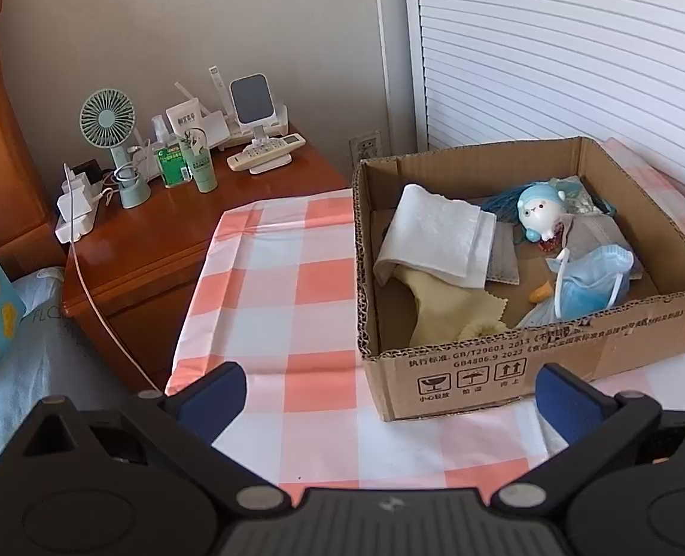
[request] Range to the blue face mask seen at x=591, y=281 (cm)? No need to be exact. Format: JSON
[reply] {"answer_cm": 26}
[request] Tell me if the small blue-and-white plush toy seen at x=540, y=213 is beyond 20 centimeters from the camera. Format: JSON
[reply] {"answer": true}
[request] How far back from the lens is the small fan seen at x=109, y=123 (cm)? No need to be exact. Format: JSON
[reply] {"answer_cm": 65}
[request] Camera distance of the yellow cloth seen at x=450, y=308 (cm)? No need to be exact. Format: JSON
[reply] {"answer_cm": 31}
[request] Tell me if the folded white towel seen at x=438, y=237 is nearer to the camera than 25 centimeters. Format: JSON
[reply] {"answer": false}
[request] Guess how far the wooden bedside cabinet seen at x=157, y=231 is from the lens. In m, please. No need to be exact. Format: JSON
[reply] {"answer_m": 0.65}
